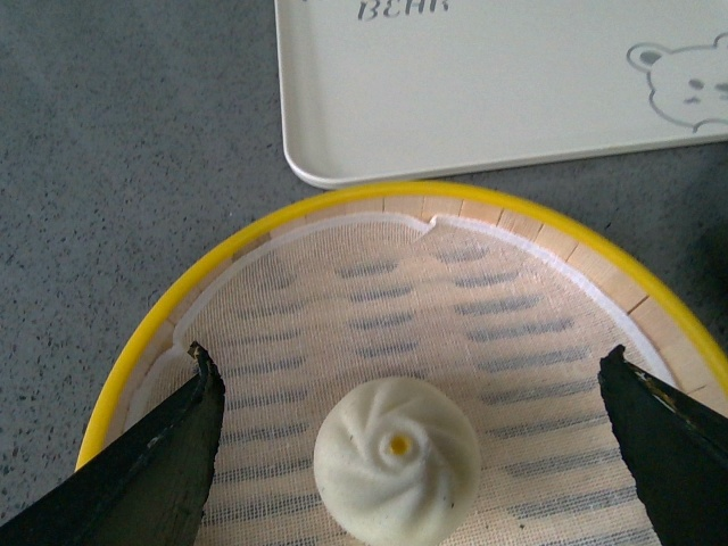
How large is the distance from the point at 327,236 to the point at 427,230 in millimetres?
47

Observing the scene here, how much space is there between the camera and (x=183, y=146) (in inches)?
12.06

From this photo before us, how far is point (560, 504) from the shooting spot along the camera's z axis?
163 mm

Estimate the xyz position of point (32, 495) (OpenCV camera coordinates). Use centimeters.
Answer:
(-14.5, 9.5, 19.8)

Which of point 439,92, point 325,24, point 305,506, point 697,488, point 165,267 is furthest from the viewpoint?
point 325,24

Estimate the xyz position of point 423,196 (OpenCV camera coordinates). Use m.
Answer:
(0.026, -0.037, 0.200)

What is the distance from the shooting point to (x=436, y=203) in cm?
20.2

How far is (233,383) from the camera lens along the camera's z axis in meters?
0.188

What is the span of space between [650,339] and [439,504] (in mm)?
102

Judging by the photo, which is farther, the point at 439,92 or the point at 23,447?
the point at 439,92

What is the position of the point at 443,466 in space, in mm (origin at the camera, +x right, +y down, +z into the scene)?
(25, 59, 143)

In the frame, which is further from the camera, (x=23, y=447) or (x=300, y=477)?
(x=23, y=447)

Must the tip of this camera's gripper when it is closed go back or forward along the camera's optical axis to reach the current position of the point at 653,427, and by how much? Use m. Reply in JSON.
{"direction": "back", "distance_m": 0.021}

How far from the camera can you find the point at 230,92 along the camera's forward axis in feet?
1.097

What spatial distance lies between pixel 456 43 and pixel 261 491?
13.48 inches

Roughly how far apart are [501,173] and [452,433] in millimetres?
177

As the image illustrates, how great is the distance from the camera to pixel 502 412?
18.3 cm

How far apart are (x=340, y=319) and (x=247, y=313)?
0.135 ft

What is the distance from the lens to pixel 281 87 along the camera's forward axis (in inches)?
12.32

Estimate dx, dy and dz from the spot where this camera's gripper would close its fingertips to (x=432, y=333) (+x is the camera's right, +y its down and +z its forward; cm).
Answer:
(2.2, 0.3, 10.0)

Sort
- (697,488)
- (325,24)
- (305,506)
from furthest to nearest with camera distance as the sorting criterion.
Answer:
(325,24), (305,506), (697,488)

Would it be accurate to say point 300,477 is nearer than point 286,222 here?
Yes

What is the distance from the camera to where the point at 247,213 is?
274 mm

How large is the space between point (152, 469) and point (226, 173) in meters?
0.249

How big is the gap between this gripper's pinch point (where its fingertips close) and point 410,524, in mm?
63

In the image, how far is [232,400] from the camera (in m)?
0.186

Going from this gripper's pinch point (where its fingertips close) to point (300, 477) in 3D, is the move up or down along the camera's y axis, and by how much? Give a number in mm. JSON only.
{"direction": "down", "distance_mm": 54}
